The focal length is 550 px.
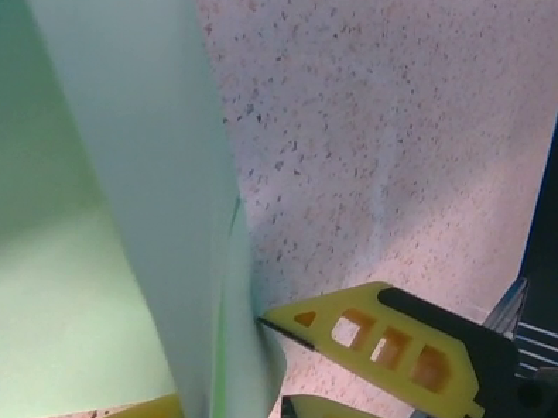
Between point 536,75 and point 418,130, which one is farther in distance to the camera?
point 536,75

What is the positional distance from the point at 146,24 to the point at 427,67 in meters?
0.175

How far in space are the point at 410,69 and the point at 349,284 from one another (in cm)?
10.0

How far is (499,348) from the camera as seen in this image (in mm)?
146

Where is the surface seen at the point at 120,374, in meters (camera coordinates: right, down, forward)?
(-0.042, 0.044, 0.141)

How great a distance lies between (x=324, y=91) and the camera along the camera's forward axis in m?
0.194

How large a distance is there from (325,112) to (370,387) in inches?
7.24

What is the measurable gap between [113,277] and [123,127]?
36mm

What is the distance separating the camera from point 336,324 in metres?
0.158

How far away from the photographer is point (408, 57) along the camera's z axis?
0.802 ft

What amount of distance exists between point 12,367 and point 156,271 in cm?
4.2

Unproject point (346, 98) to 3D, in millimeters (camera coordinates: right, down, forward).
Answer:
(25, -41, 209)

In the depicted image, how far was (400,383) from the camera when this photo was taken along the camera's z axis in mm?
146

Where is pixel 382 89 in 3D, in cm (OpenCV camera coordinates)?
(4.2, -4.9, 23.1)

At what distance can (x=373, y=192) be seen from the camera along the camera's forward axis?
251 millimetres

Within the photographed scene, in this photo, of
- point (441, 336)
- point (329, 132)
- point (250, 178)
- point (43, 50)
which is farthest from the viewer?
point (329, 132)

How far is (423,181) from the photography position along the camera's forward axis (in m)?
0.299

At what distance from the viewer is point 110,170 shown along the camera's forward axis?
124 millimetres

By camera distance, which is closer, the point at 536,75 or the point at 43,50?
the point at 43,50

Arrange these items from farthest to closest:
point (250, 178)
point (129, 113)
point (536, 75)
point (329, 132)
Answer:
point (536, 75), point (329, 132), point (250, 178), point (129, 113)

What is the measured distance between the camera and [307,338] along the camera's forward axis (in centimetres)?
15.9

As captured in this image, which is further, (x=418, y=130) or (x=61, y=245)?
(x=418, y=130)

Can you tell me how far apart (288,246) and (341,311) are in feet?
0.154
